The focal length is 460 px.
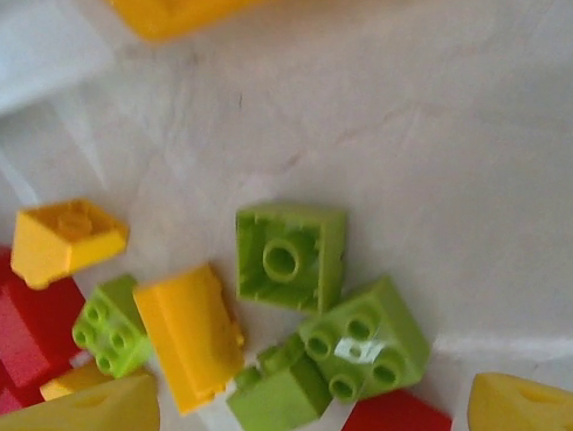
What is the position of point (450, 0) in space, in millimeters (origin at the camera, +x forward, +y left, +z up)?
(131, -47, 62)

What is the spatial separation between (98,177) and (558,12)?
18.4cm

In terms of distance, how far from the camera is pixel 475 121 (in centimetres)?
13.5

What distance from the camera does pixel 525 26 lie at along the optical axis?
0.124m

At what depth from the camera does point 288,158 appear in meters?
0.165

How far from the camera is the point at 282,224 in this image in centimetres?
15.1

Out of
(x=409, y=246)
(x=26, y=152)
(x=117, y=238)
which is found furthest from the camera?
(x=26, y=152)

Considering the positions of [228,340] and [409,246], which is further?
[228,340]

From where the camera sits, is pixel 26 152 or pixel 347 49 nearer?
pixel 347 49

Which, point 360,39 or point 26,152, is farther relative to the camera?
point 26,152

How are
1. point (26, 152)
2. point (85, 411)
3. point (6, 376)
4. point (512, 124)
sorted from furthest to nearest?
1. point (6, 376)
2. point (26, 152)
3. point (512, 124)
4. point (85, 411)

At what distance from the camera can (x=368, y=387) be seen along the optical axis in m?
0.146

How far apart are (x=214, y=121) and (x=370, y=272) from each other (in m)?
0.081

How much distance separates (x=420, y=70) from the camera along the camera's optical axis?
0.139m

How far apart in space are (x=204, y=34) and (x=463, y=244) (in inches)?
4.62

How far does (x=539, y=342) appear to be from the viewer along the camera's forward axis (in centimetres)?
13.9

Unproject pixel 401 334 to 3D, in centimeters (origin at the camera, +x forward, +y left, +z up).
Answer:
(14.2, -3.6, -3.7)

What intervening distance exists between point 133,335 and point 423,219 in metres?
0.127

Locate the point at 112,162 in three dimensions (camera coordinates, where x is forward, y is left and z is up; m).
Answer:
(0.203, 0.076, 0.023)

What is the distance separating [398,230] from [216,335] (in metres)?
0.078

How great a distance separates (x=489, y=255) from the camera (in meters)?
0.140

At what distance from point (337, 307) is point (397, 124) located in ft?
0.200

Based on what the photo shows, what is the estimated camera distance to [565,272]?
0.431ft
